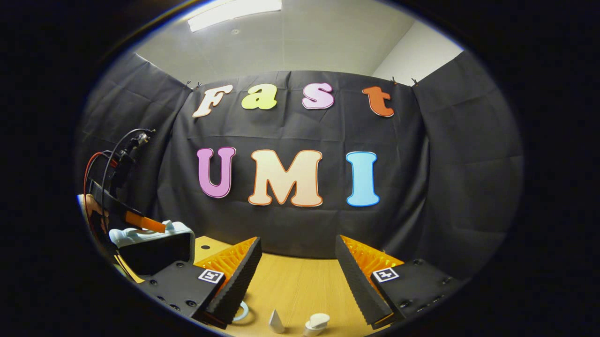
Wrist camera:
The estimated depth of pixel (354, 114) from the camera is 81.2 centimeters.
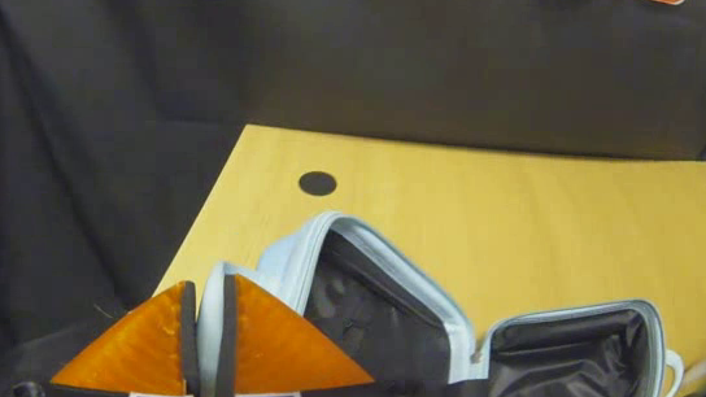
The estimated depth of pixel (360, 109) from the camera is 65.2 centimeters.
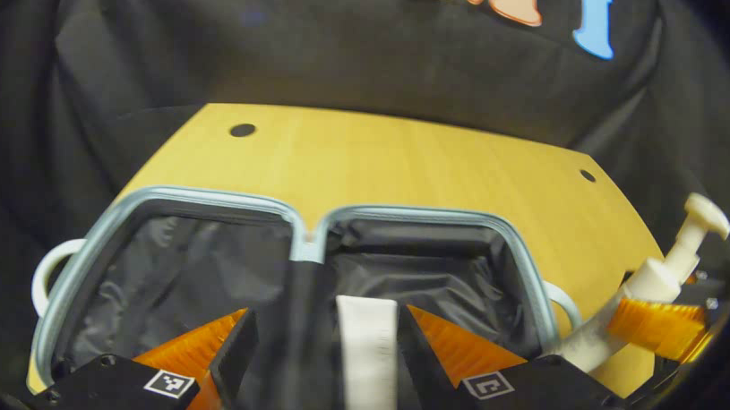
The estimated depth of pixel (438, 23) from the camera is 44.5 centimeters.
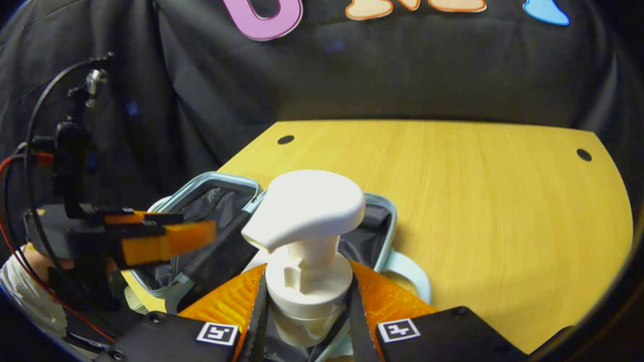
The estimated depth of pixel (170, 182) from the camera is 78.4 centimeters.
